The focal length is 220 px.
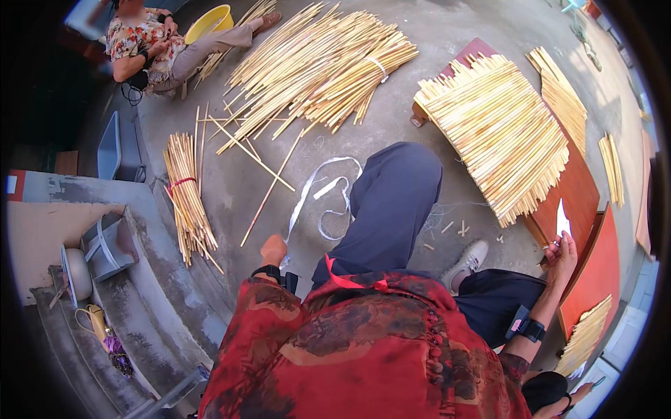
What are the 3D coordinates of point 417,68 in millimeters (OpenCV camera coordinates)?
(338, -581, 711)

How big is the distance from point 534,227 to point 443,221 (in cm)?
34.4

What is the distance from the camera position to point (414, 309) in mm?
247

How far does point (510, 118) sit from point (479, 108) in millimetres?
122

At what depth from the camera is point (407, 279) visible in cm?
34.5

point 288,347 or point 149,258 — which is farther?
point 149,258

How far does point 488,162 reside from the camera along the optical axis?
47.3 centimetres

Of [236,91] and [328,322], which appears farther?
[236,91]

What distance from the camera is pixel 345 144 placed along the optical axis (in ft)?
2.500

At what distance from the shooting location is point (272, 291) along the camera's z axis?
1.066ft

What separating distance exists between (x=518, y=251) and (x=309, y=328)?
0.866 m

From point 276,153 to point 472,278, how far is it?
0.807 metres

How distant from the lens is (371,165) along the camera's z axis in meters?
0.400

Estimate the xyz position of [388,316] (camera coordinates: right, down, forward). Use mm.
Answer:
(60, 124, 219)

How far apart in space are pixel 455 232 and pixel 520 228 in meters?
0.324

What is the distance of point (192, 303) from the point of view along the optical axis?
0.704 metres

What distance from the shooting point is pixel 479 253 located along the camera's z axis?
2.035 feet

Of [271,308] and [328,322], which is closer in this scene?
[328,322]

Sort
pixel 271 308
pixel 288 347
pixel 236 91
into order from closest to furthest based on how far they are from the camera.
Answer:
1. pixel 288 347
2. pixel 271 308
3. pixel 236 91

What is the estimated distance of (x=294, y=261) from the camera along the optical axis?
2.612ft

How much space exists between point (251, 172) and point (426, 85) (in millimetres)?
707

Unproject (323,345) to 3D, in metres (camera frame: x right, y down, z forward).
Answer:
(-0.013, 0.142, 0.188)

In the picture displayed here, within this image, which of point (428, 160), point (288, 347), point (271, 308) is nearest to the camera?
point (288, 347)
